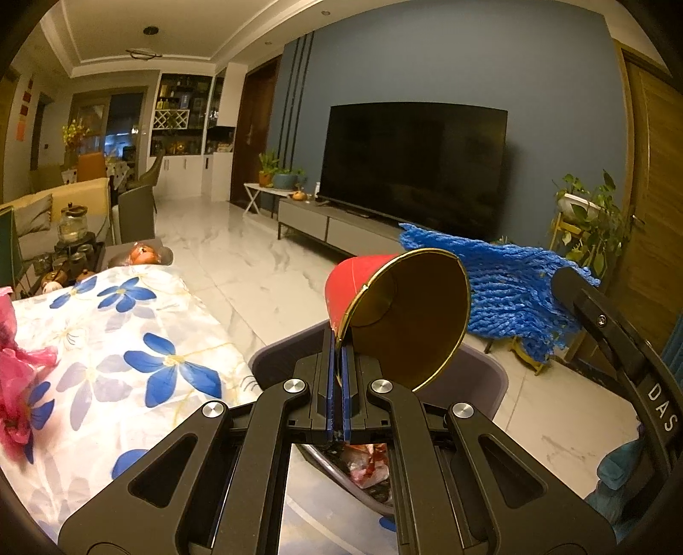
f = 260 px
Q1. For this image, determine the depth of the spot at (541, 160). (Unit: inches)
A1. 40.4

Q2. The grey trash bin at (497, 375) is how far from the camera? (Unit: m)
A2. 0.243

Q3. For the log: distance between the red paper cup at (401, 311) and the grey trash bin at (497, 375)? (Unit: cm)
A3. 19.5

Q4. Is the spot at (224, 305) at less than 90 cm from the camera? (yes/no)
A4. no

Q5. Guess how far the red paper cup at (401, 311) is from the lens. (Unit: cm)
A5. 15.3

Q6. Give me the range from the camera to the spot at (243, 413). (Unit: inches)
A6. 2.8

